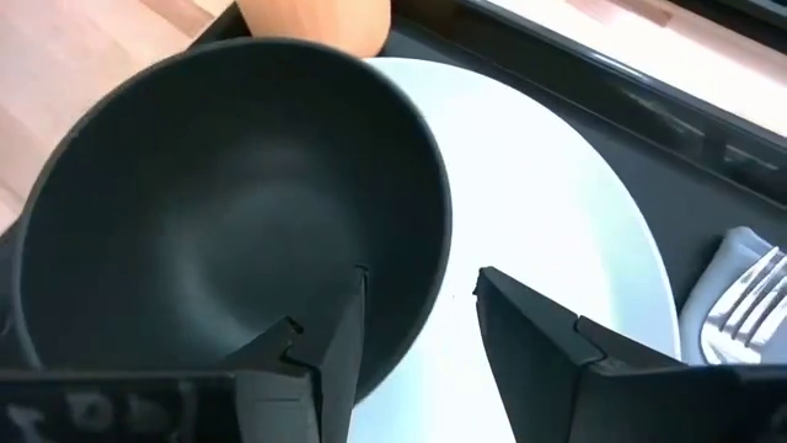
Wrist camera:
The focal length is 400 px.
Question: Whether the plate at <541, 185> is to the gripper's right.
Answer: yes

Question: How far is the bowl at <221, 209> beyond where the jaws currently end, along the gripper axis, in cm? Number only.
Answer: 7.8

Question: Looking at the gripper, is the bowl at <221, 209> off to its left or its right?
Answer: left

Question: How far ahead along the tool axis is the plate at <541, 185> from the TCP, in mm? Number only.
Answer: 111

